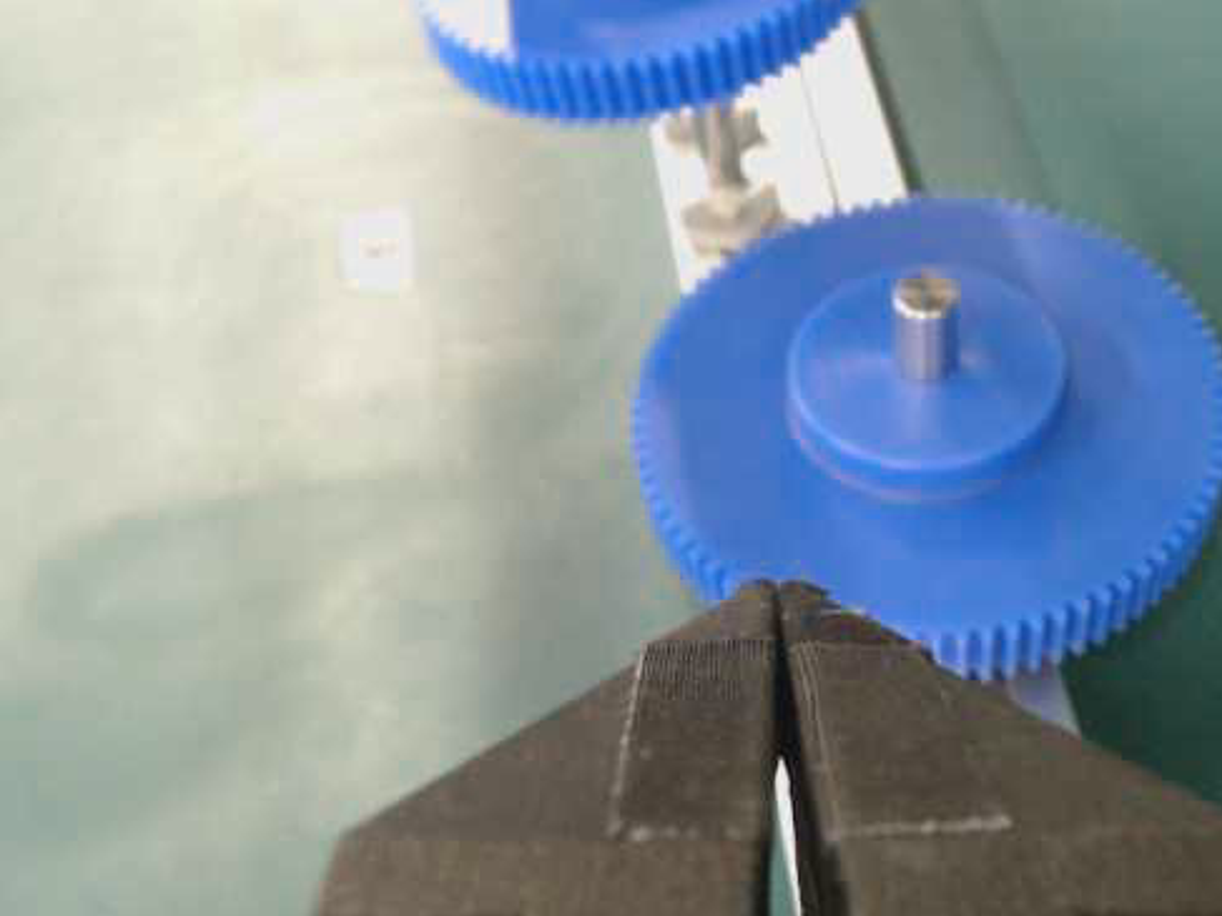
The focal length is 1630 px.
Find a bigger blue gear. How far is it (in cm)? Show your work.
Pixel: (1007, 508)
Edge pixels: (656, 341), (1218, 503)
Apparent span = sqrt((1218 - 656)^2 + (503 - 341)^2) = 585 px
Physical span: about 11.8 cm
Distance = focal length * physical span / apparent span = 1630 * 11.8 / 585 = 32.9 cm
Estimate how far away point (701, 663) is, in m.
0.13
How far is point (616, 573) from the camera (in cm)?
36.7
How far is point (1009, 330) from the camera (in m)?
0.32
